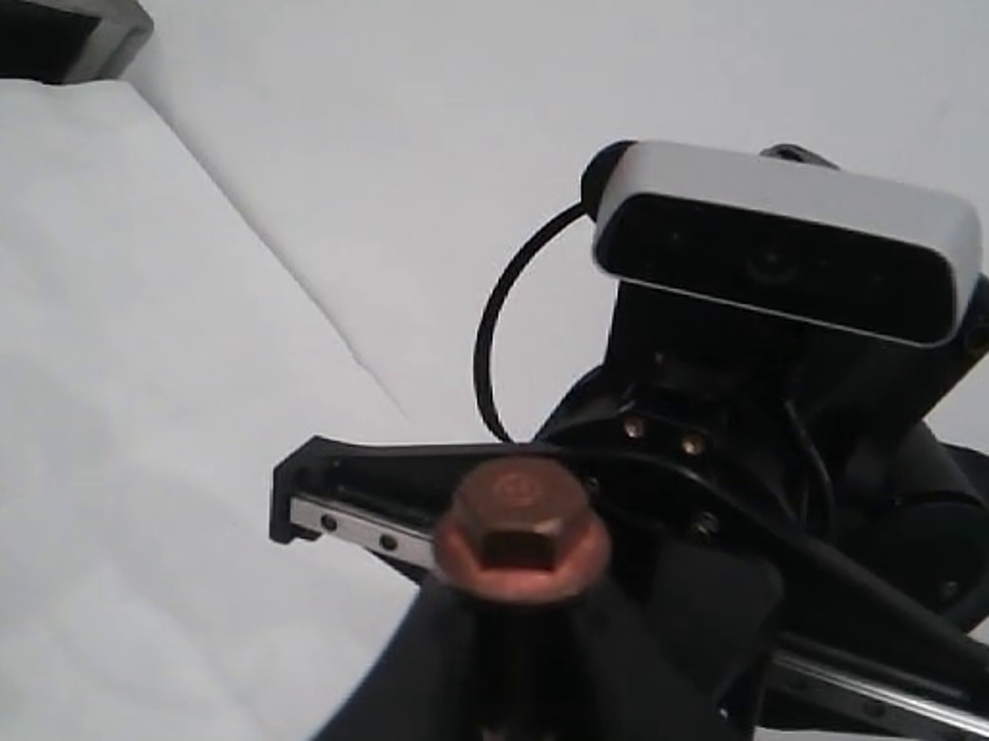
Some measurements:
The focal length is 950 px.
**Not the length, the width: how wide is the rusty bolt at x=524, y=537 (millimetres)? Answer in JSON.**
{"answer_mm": 18}

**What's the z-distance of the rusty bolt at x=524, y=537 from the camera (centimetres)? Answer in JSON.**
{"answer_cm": 9.5}

